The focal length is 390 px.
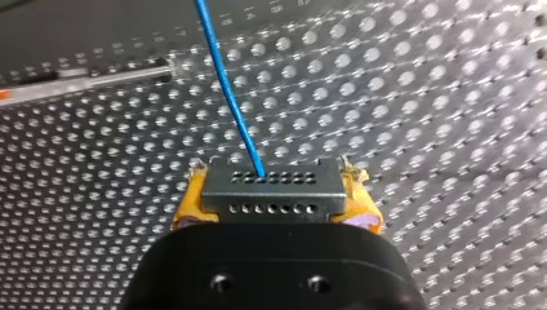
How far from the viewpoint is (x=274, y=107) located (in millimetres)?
324

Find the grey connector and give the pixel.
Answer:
[272, 196]

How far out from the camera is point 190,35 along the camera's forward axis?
32.7 cm

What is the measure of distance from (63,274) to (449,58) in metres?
0.466

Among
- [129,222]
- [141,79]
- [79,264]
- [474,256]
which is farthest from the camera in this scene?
[79,264]

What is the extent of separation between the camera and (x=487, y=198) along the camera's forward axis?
29.7cm

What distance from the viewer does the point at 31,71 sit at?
1.271ft

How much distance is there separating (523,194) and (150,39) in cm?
32.4

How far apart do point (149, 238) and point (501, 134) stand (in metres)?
0.335

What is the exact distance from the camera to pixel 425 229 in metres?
0.318

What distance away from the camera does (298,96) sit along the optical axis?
1.034 ft

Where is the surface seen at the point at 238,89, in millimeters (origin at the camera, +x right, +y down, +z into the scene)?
(-31, -64, 329)

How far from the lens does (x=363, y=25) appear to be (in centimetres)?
28.5

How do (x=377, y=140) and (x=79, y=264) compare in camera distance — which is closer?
(x=377, y=140)

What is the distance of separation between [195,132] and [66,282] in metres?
0.270

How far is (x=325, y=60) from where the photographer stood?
30.1cm

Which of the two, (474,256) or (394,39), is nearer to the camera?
(394,39)

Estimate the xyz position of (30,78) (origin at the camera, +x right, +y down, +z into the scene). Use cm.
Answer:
(-24.5, -8.8, 39.0)
